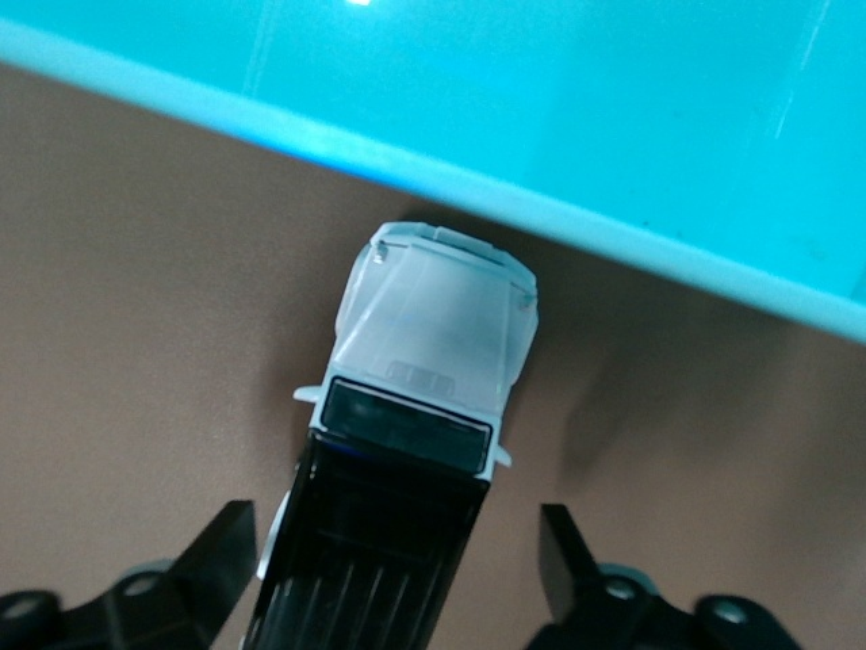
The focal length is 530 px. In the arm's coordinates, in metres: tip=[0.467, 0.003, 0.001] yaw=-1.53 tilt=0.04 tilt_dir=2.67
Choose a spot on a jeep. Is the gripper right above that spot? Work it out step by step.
Jeep: at (433, 339)
Going straight down, the gripper lands at: (401, 517)
Gap right in the picture ≈ 0.011 m
Gap up in the picture ≈ 0.063 m
Picture right, in the arm's axes = (cos(yaw), sin(yaw)) = (cos(-1.53), sin(-1.53)) = (0.041, -0.999)
Picture up, in the arm's axes = (-sin(yaw), cos(yaw)) = (0.999, 0.041)
Move = gap right × picture right + gap up × picture up = 0.011 × (0.041, -0.999) + 0.063 × (0.999, 0.041) = (0.063, -0.008) m
Target = tip + move = (0.467, 0.003) + (0.063, -0.008) = (0.530, -0.005) m
Length of the move = √(0.063² + (-0.008)²) = 0.064 m
Lined up (within 0.02 m)? 0.064 ≥ 0.02, so no
